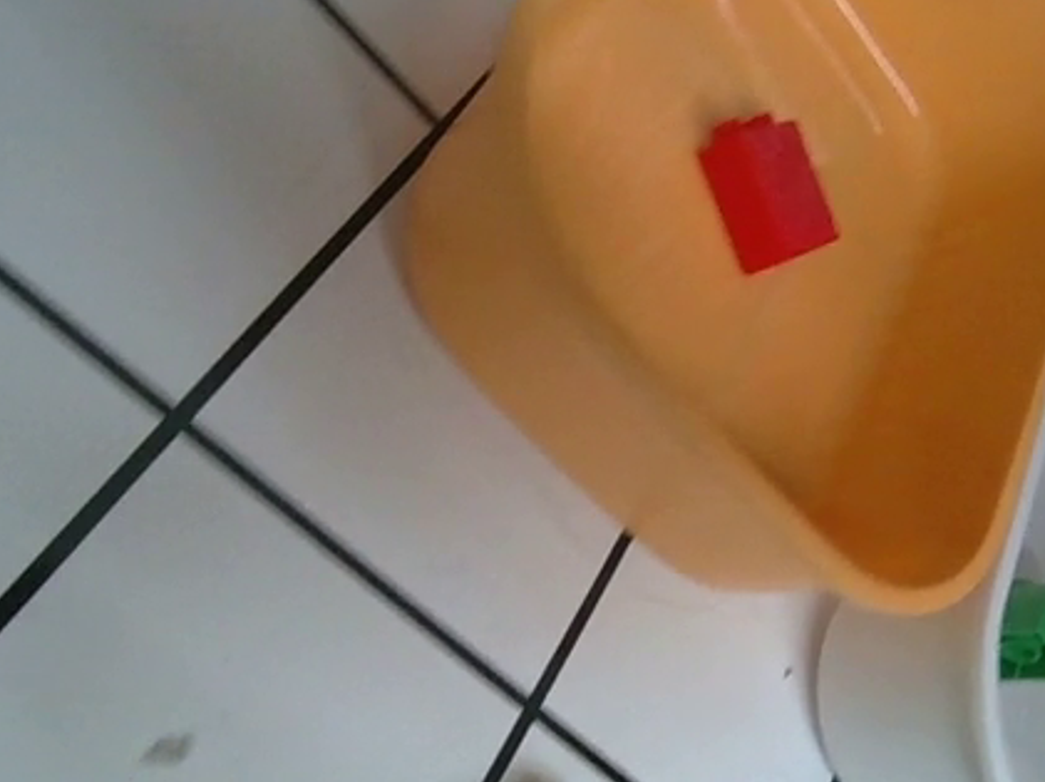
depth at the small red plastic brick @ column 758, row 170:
28.0 cm
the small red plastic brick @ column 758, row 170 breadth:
3.1 cm
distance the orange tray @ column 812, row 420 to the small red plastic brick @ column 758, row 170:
7.5 cm
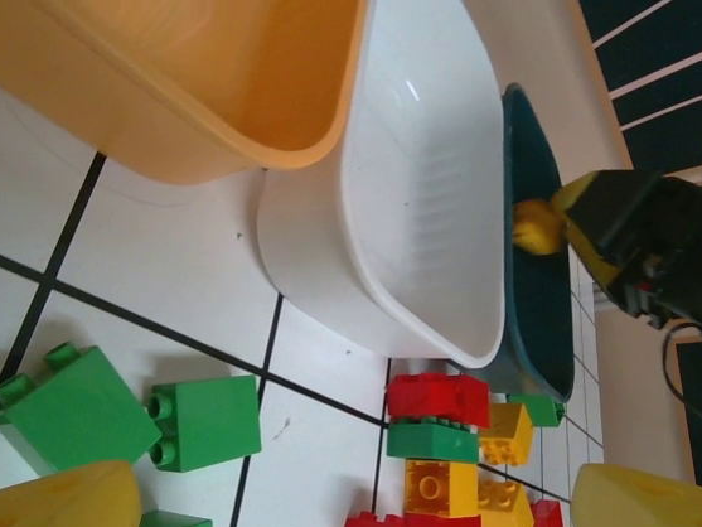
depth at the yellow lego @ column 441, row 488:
29.6 cm
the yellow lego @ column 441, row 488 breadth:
3.1 cm
